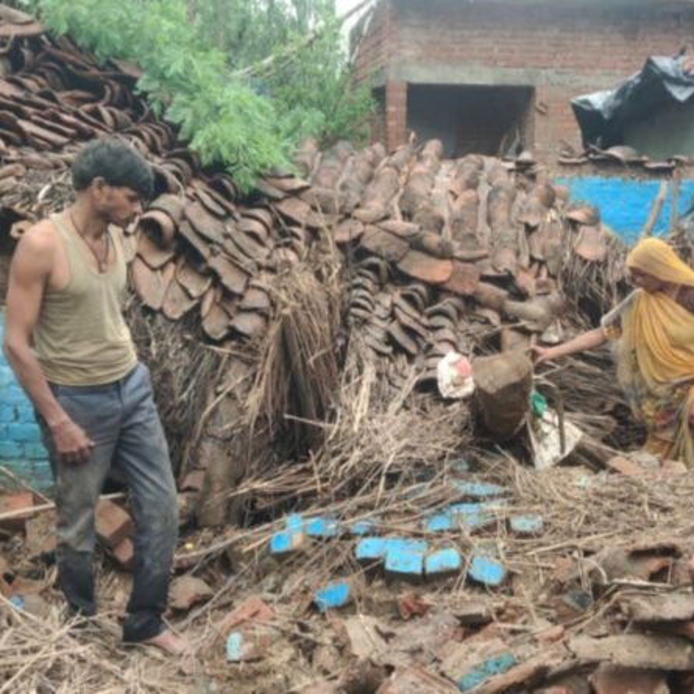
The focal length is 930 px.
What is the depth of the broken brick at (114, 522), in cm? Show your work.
Opposite edges: (110, 499), (110, 547)
Actual size ≈ 22.9 cm
Size in pixels = 547 - 499 = 48 px
Distance from the camera = focal length · actual size / size in pixels = 930 · 22.9 / 48 = 443.7 cm
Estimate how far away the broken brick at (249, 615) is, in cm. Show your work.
Opposite edges: (218, 627), (275, 611)
Actual size ≈ 23.9 cm
Size in pixels = √((275 - 218)² + (627 - 611)²) = 59 px
Distance from the camera = focal length · actual size / size in pixels = 930 · 23.9 / 59 = 376.7 cm
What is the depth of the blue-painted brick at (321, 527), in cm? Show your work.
Opposite edges: (303, 527), (339, 527)
Actual size ≈ 15.9 cm
Size in pixels = 339 - 303 = 36 px
Distance from the camera = focal length · actual size / size in pixels = 930 · 15.9 / 36 = 410.8 cm
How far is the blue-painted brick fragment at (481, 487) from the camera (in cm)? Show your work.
Opposite edges: (452, 485), (504, 492)
Actual size ≈ 24.8 cm
Size in pixels = √((504 - 452)² + (492 - 485)²) = 52 px
Distance from the camera = focal length · actual size / size in pixels = 930 · 24.8 / 52 = 443.5 cm
